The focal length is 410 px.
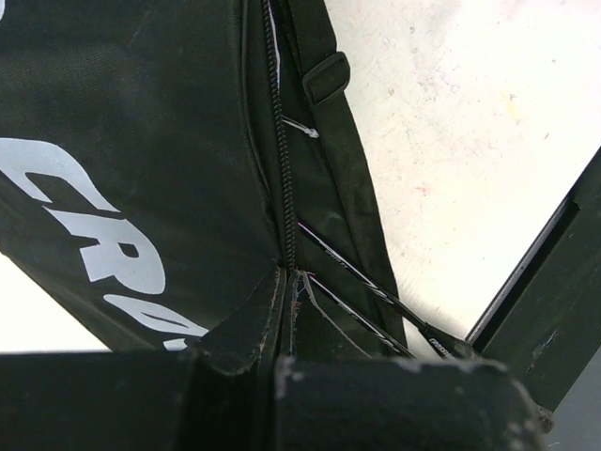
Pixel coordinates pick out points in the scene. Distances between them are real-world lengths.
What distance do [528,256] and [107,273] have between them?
342mm

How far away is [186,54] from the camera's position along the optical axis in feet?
0.626

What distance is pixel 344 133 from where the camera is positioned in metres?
0.278

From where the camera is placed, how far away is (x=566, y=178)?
1.158 feet

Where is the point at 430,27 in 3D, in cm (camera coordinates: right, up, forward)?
(9.1, 13.8, 28.4)

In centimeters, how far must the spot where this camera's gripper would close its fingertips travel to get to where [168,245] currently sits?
10.8

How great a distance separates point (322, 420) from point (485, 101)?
1.088ft

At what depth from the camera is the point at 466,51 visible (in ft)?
0.970

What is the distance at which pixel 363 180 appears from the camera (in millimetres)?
293

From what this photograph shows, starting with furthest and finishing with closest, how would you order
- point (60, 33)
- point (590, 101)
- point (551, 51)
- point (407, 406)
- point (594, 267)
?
point (594, 267) → point (590, 101) → point (551, 51) → point (60, 33) → point (407, 406)

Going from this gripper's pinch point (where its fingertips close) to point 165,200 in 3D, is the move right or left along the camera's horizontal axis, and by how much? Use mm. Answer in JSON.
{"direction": "left", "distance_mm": 68}

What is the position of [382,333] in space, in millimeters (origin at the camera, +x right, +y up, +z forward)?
(66, -86, 325)

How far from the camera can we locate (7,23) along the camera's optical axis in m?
0.191

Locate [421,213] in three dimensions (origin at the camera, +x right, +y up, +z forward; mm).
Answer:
(94, 9, 316)

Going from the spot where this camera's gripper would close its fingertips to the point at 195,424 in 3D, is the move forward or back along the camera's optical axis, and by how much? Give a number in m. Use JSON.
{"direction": "back", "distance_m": 0.110}

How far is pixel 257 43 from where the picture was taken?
0.188 metres

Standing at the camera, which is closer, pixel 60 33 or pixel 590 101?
pixel 60 33

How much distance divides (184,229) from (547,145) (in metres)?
0.302

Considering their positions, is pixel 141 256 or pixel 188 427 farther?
pixel 141 256

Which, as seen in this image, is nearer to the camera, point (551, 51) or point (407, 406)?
point (407, 406)

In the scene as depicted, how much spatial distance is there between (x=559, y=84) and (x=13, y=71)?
0.375 metres

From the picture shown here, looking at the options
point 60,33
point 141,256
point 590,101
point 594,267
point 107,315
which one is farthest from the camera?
point 594,267

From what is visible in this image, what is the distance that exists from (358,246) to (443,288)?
0.319 ft

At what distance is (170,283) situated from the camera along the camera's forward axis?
241 millimetres

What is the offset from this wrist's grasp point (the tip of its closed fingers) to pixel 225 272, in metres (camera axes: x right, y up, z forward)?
(-0.038, -0.008, 0.083)

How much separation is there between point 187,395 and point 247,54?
0.179 meters

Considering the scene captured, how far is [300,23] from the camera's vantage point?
25.2cm
